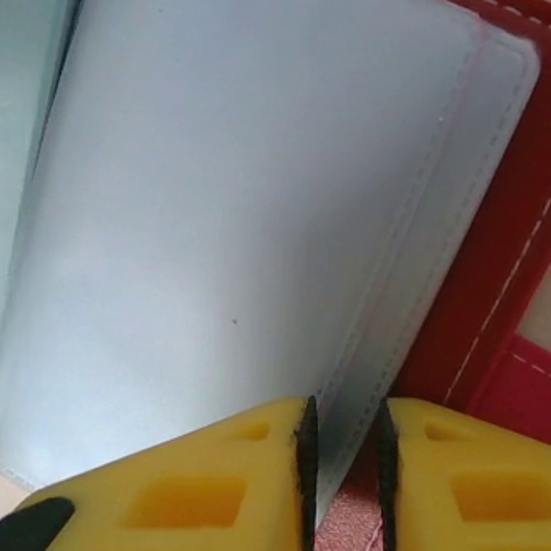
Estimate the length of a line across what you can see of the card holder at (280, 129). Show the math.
Physical size ≈ 6.0 cm
Opposite edges: (39, 166), (432, 297)
Size in the image = √((432 − 39)² + (297 − 166)²) = 414 px
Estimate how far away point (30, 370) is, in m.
0.102
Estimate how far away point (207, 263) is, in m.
0.090
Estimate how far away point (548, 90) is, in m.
0.083
